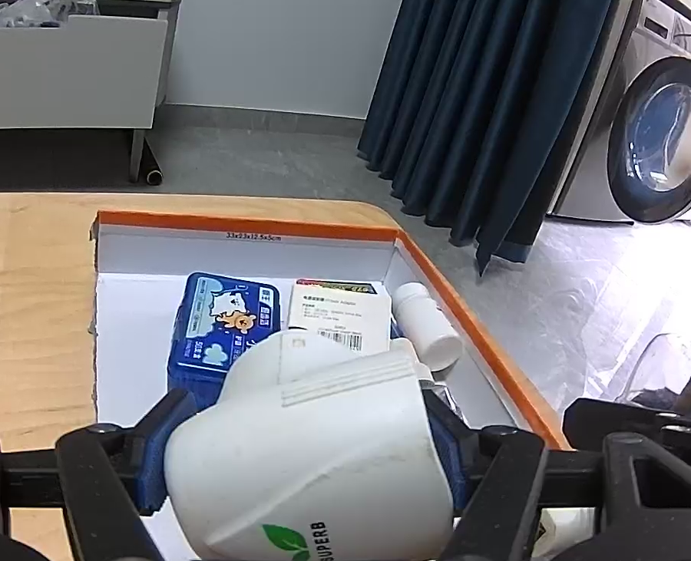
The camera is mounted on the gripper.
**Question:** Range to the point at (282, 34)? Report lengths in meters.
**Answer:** 1.58 metres.

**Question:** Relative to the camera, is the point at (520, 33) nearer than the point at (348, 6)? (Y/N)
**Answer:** Y.

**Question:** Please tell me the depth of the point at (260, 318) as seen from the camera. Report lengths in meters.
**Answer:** 0.33 metres.

